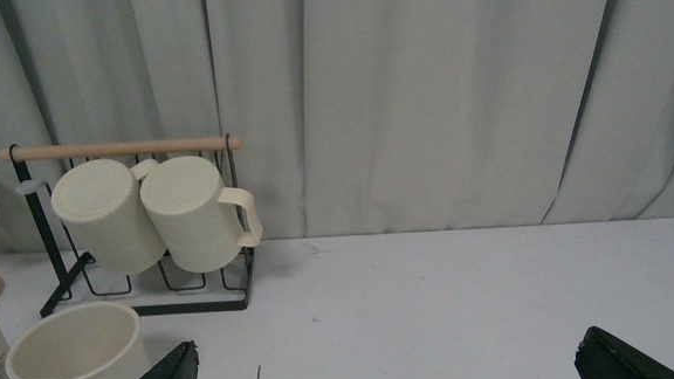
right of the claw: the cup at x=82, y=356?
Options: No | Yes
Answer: No
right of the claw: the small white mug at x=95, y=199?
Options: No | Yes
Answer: No
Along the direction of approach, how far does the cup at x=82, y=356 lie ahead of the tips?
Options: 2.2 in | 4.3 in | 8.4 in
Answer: 8.4 in
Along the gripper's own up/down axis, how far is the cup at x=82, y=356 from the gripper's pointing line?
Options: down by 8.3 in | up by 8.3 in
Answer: down by 8.3 in
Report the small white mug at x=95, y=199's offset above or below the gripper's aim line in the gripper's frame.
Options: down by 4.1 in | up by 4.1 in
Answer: down by 4.1 in
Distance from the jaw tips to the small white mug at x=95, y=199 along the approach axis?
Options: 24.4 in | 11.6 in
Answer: 11.6 in
